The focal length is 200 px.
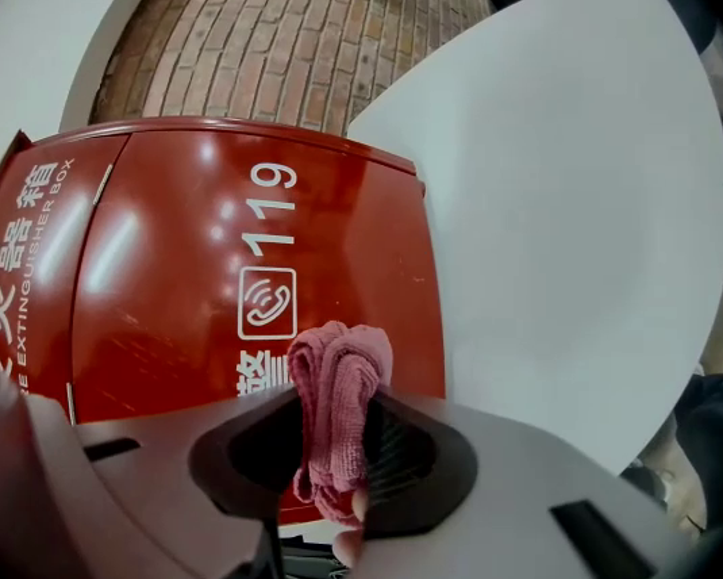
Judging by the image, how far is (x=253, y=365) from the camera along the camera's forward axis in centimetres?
10.9

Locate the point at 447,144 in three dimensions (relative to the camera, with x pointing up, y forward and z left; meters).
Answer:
(0.163, 0.196, -0.102)

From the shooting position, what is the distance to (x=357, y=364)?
0.089m

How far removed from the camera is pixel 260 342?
0.372 ft

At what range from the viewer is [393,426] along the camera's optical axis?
7.0 cm

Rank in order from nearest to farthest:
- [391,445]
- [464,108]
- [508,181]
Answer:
[391,445], [508,181], [464,108]

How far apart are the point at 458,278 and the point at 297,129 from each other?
0.693 ft

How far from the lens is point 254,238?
4.81 inches

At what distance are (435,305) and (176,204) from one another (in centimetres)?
22.2

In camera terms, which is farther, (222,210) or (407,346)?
(407,346)

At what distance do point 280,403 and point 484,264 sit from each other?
0.187 meters

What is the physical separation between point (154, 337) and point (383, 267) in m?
0.167

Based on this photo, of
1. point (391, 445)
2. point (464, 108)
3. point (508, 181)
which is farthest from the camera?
point (464, 108)

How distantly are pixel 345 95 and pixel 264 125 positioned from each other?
1.558 feet

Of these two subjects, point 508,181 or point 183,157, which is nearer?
point 183,157

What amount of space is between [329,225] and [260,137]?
0.103 m

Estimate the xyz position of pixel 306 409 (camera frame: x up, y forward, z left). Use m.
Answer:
(-0.054, 0.082, 0.023)

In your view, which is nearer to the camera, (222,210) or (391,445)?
(391,445)

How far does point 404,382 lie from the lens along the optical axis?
0.505ft

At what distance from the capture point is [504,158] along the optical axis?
0.145 m

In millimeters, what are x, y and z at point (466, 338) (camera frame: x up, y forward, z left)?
(-46, 183, -100)

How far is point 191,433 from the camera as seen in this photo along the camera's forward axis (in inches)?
1.62

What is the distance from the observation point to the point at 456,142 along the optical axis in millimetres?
187
